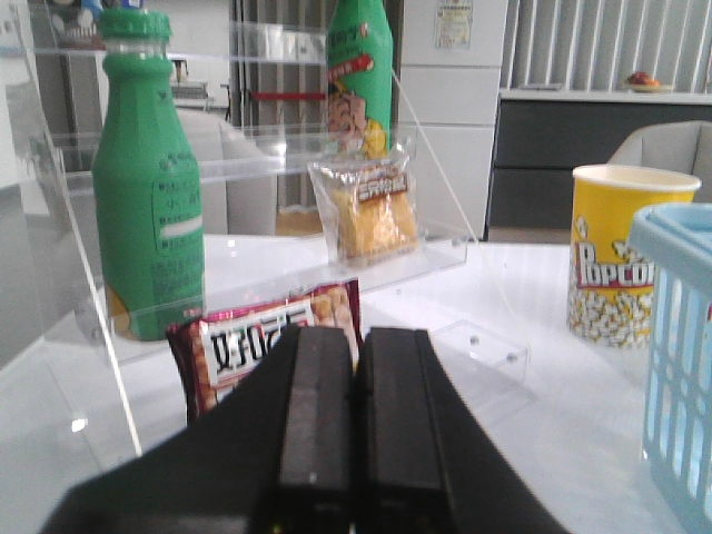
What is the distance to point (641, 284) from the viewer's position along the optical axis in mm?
560

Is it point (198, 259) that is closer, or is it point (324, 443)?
point (324, 443)

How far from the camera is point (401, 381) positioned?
0.09 m

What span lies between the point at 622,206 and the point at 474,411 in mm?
251

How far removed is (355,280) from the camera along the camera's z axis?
1.364 ft

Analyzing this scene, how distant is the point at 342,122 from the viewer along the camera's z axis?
52.9 centimetres

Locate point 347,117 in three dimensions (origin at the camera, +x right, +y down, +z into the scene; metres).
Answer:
(-0.009, -0.120, 0.525)

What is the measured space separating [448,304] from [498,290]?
0.289 ft

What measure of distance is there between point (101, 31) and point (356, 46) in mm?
245

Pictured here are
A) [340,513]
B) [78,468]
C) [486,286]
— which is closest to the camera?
[340,513]

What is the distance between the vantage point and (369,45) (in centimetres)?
50.7

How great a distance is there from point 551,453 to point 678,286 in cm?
16.6

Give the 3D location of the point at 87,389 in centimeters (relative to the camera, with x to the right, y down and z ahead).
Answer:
(-24.2, 13.3, 49.4)

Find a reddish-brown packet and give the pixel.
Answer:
[261,346]

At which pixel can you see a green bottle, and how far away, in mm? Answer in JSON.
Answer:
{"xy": [146, 189], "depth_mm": 336}

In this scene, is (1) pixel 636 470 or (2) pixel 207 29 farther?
(2) pixel 207 29

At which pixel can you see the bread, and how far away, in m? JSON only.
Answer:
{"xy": [373, 213], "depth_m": 0.492}

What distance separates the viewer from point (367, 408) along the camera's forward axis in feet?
0.28

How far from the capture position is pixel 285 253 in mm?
881

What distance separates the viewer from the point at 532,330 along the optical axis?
62.8 cm

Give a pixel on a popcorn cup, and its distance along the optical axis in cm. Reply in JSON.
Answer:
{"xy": [623, 256], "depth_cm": 55.4}
